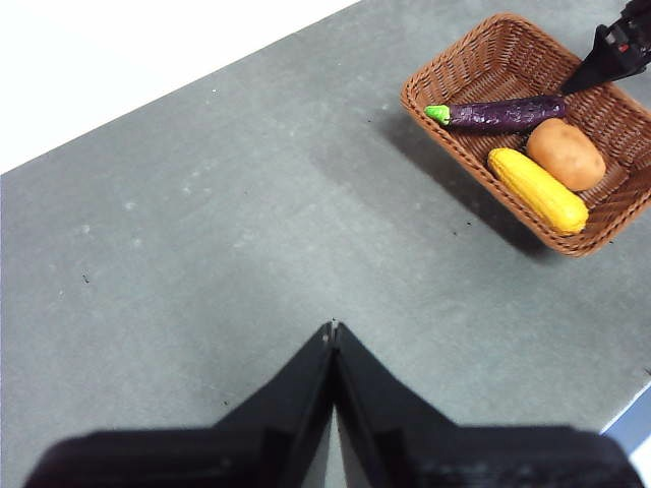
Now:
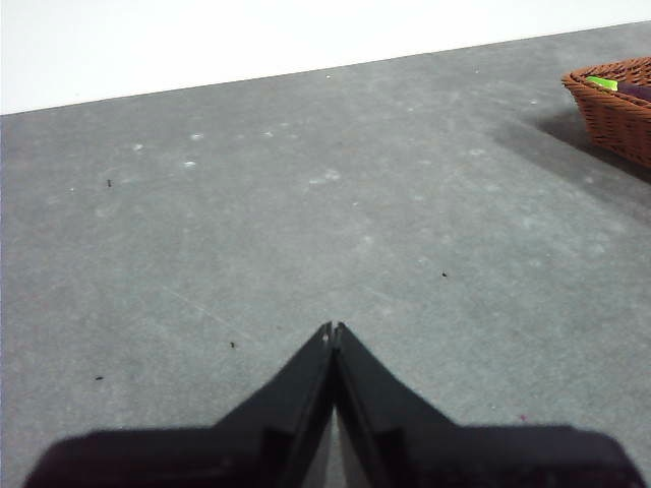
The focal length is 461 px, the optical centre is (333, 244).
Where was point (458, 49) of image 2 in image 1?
[320, 22]
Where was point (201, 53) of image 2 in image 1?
[94, 99]
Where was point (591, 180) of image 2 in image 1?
[420, 206]
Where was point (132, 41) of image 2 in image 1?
[30, 111]
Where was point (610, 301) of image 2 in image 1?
[423, 319]
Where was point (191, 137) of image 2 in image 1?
[125, 208]
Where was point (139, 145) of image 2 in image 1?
[87, 227]
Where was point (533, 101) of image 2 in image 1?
[384, 106]
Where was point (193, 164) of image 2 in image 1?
[140, 242]
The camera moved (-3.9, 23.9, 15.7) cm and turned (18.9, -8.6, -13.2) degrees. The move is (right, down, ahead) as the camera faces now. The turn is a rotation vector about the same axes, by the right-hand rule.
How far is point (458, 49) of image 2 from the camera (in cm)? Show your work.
Match in image 1: (320, 22)
Lens distortion: small
Corrected for the turn = (320, 22) rotated by (-18.9, 8.6, 13.2) degrees = (418, 196)
Parallax in y = 196 − 49 = 147 px
Pixels from centre = 196 − 244 = -48 px
Depth = (focal length × move down − pixels from centre × move ahead) ÷ parallax = (461 × 23.9 − (-48) × 15.7) ÷ 147 = (11017.9 − (-753.6)) ÷ 147 = 11771.5 ÷ 147 = 80.1 cm
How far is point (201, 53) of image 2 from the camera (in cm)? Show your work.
Match in image 1: (94, 99)
Lens distortion: small
Corrected for the turn = (94, 99) rotated by (-18.9, 8.6, 13.2) degrees = (205, 221)
Parallax in y = 221 − 53 = 168 px
Pixels from centre = 221 − 244 = -23 px
Depth = (focal length × move down − pixels from centre × move ahead) ÷ parallax = (461 × 23.9 − (-23) × 15.7) ÷ 168 = (11017.9 − (-361.1)) ÷ 168 = 11379 ÷ 168 = 67.7 cm
